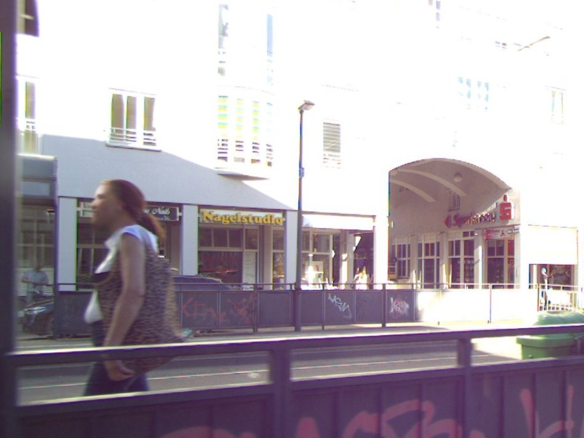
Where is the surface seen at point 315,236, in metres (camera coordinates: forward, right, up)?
(23.93, 0.95, -0.67)

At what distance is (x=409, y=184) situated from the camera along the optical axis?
30.6 metres

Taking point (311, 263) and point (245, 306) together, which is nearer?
point (245, 306)

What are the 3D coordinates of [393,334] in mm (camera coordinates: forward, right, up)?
(11189, 1889, -2080)

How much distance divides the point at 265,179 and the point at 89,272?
58.6ft

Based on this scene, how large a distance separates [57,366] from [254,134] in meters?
12.3

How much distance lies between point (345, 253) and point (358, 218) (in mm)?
3071

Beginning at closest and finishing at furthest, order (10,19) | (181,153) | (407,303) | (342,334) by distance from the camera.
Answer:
(10,19)
(342,334)
(407,303)
(181,153)

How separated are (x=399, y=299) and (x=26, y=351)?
7310mm

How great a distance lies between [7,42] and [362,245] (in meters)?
36.7

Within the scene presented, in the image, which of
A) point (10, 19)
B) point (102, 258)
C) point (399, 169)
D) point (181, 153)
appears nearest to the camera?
point (10, 19)

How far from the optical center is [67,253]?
60.9ft

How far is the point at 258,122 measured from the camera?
2051 cm

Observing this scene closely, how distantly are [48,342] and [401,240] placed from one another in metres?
27.8

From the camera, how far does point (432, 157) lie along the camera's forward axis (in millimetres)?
27396

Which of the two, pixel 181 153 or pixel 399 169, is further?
pixel 399 169

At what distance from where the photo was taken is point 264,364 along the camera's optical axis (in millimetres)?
9290

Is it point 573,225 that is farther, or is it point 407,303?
point 573,225

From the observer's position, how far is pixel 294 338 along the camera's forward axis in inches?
417

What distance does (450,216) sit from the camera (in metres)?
29.0

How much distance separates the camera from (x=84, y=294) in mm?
2896

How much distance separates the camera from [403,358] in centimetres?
973

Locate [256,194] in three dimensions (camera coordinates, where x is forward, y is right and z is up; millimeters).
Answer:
(20526, -1070, 747)
